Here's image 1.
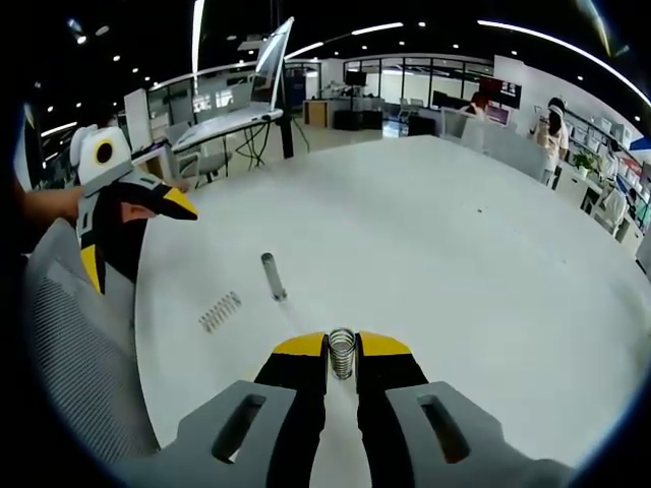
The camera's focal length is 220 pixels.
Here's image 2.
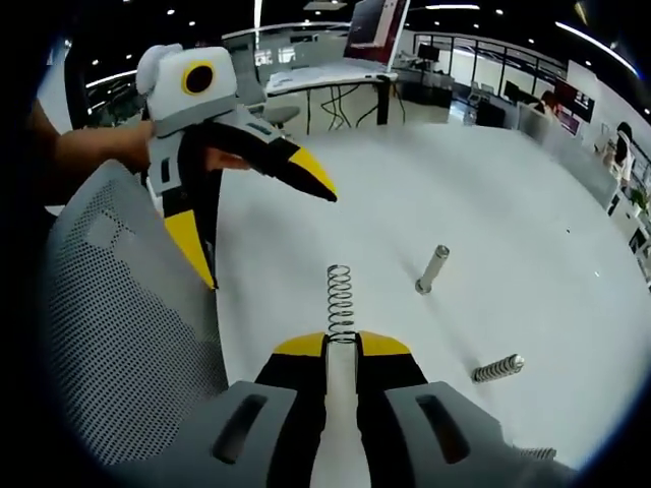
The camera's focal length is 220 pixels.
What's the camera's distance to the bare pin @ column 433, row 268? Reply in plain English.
Maybe 166 mm.

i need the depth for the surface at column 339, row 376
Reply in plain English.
Maybe 147 mm.

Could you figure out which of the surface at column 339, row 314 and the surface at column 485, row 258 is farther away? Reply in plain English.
The surface at column 485, row 258 is further.

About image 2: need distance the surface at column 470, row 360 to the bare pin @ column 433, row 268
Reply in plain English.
Approximately 95 mm.

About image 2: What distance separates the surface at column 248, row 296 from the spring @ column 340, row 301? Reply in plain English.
The distance is about 90 mm.

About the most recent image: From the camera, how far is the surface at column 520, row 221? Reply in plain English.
The camera is 259 mm from the surface at column 520, row 221.

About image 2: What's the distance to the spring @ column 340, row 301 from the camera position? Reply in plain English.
Looks like 192 mm.

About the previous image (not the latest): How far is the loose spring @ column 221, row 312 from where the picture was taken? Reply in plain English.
Roughly 200 mm from the viewpoint.

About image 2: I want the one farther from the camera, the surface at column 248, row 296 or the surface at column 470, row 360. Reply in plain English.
The surface at column 248, row 296 is further.

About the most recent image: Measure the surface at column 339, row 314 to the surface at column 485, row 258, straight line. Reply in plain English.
I get 188 mm.

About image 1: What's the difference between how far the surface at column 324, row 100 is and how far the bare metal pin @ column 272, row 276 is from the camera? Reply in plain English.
That's about 4285 mm.

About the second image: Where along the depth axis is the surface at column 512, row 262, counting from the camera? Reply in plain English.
That's 208 mm.

